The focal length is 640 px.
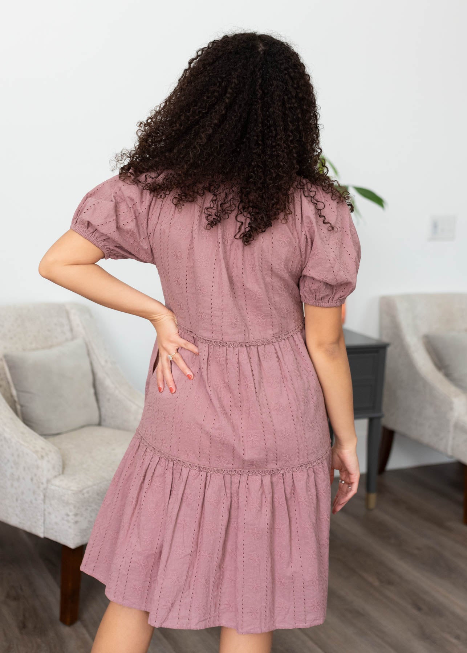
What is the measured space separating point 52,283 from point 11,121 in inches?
25.3

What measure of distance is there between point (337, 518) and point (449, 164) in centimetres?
188

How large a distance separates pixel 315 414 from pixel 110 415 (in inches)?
53.8

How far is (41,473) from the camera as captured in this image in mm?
1877

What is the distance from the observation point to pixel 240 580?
1171 mm

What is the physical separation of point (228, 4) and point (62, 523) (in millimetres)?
2162

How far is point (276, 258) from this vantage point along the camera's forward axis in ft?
3.60

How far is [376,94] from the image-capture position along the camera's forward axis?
306cm

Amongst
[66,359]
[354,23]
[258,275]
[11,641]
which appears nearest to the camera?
[258,275]

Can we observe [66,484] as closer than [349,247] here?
No

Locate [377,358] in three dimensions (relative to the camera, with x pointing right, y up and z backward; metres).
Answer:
(0.63, -0.14, -2.76)

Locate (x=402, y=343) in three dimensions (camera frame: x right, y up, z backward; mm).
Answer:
(814, -83, -3070)

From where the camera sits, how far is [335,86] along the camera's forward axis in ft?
9.77

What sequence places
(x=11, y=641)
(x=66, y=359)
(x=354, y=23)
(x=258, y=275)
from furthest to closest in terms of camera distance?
(x=354, y=23)
(x=66, y=359)
(x=11, y=641)
(x=258, y=275)

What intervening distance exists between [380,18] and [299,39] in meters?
0.46

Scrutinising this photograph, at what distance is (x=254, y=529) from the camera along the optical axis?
45.7 inches

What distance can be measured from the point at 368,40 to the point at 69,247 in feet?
7.86

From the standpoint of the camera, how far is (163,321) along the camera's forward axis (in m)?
1.22

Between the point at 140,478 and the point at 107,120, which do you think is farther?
the point at 107,120

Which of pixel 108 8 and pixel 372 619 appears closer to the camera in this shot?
pixel 372 619

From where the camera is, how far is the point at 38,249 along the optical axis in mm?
2566

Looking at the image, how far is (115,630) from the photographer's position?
1209 millimetres

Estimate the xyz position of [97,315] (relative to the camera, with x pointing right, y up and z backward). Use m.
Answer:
(-0.58, 0.05, -2.72)
